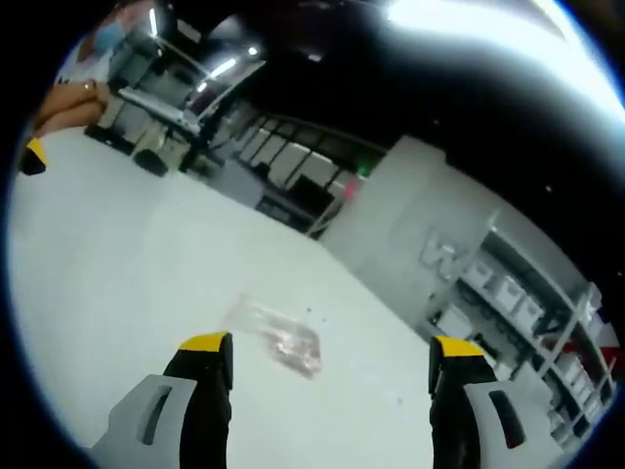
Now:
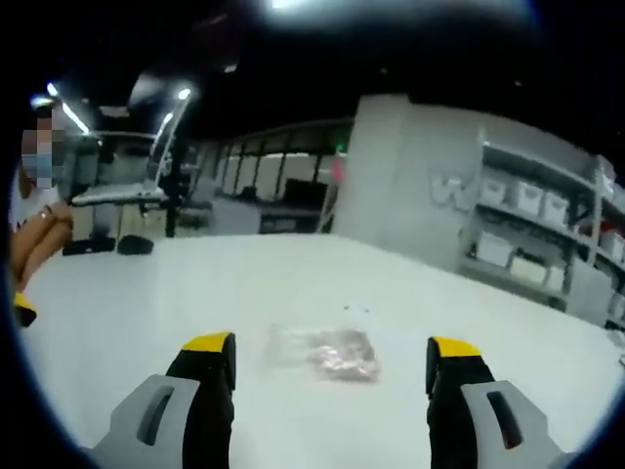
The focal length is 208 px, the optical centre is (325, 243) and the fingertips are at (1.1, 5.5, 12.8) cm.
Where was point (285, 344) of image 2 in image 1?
[249, 314]
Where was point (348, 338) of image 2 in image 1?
[303, 333]
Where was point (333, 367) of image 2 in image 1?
[284, 350]
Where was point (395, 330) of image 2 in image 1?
[343, 347]
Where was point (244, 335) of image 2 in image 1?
[217, 291]
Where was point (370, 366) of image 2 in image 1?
[314, 363]
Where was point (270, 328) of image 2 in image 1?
[240, 295]
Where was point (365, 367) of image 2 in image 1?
[310, 362]
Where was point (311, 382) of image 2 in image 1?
[261, 356]
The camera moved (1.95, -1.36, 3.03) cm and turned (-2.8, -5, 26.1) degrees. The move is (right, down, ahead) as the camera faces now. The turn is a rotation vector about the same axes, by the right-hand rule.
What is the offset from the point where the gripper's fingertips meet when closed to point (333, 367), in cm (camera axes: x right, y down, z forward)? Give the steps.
Same point in image 1: (284, 350)
Lens distortion: too large to triangulate
Depth by eye ~ 19.5 cm
Right of the camera ~ 0.9 cm
Down from the camera ~ 13.5 cm
From the fingertips = (right, down, depth) - fingertips = (0.9, 13.5, 19.5) - (1.1, 5.5, 12.8) = (-0.2, 8.0, 6.7) cm
Between the fingers? no
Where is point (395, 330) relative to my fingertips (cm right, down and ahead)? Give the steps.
Same point in image 1: (343, 347)
Lens distortion: too large to triangulate
Depth by eye ~ 29.7 cm
Right of the camera ~ 11.3 cm
Down from the camera ~ 14.0 cm
From the fingertips = (right, down, depth) - fingertips = (11.3, 14.0, 29.7) - (1.1, 5.5, 12.8) = (10.2, 8.5, 16.9) cm
Between the fingers? no
